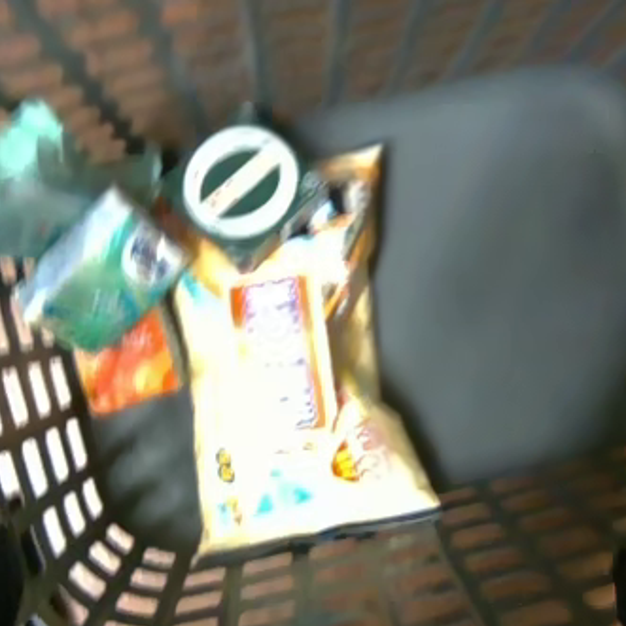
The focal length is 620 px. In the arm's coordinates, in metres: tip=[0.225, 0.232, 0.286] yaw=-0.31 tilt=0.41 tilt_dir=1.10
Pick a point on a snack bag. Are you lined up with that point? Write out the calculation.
Snack bag: pixel (282, 386)
Where the gripper would land: (284, 384)
Error right in the picture: about -0.001 m
Error up in the picture: about -0.001 m
Picture right, in the arm's axes = (cos(yaw), sin(yaw)) = (cos(-0.31), sin(-0.31)) = (0.952, -0.305)
Picture up, in the arm's axes = (-sin(yaw), cos(yaw)) = (0.305, 0.952)
Move = error right * picture right + error up * picture up = -0.001 * (0.952, -0.305) + (-0.001) * (0.305, 0.952) = (-0.001, -0.001) m
Target = tip + move = (0.225, 0.232) + (-0.001, -0.001) = (0.224, 0.231) m
Length of the move = sqrt((-0.001)^2 + (-0.001)^2) = 0.001 m
Lined up (within 0.02 m)? 0.001 < 0.02, so yes
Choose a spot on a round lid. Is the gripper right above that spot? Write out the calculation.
Round lid: pixel (239, 180)
Where the gripper would land: (284, 384)
Error right in the picture: about -0.024 m
Error up in the picture: about 0.105 m
Picture right, in the arm's axes = (cos(yaw), sin(yaw)) = (cos(-0.31), sin(-0.31)) = (0.952, -0.305)
Picture up, in the arm's axes = (-sin(yaw), cos(yaw)) = (0.305, 0.952)
Move = error right * picture right + error up * picture up = -0.024 * (0.952, -0.305) + 0.105 * (0.305, 0.952) = (0.009, 0.107) m
Target = tip + move = (0.225, 0.232) + (0.009, 0.107) = (0.234, 0.339) m
Length of the move = sqrt(0.009^2 + 0.107^2) = 0.107 m
Lined up (within 0.02 m)? 0.107 >= 0.02, so no
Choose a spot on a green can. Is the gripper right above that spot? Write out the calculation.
Green can: pixel (93, 275)
Where the gripper would land: (284, 384)
Error right in the picture: about -0.089 m
Error up in the picture: about 0.054 m
Picture right, in the arm's axes = (cos(yaw), sin(yaw)) = (cos(-0.31), sin(-0.31)) = (0.952, -0.305)
Picture up, in the arm's axes = (-sin(yaw), cos(yaw)) = (0.305, 0.952)
Move = error right * picture right + error up * picture up = -0.089 * (0.952, -0.305) + 0.054 * (0.305, 0.952) = (-0.068, 0.079) m
Target = tip + move = (0.225, 0.232) + (-0.068, 0.079) = (0.157, 0.311) m
Length of the move = sqrt((-0.068)^2 + 0.079^2) = 0.104 m
Lined up (within 0.02 m)? 0.104 >= 0.02, so no
